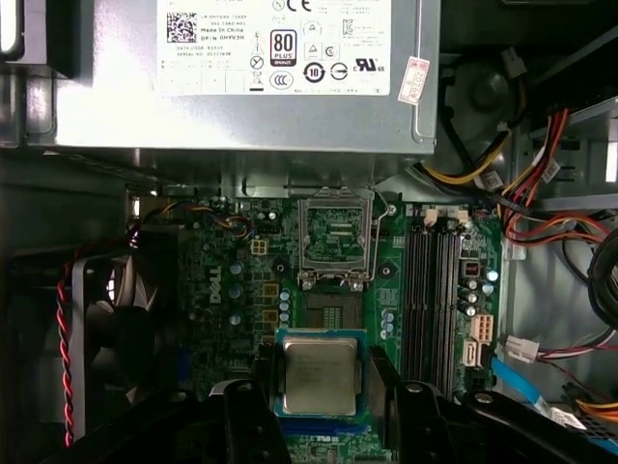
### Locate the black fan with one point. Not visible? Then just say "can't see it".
(121, 320)

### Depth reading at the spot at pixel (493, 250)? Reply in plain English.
26.9 centimetres.

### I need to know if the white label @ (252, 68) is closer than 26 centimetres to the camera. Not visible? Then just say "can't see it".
yes

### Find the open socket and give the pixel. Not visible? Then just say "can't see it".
(333, 311)

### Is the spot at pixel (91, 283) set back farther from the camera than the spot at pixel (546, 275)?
no

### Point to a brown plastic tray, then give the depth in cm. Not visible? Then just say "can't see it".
can't see it

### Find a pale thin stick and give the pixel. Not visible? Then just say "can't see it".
can't see it

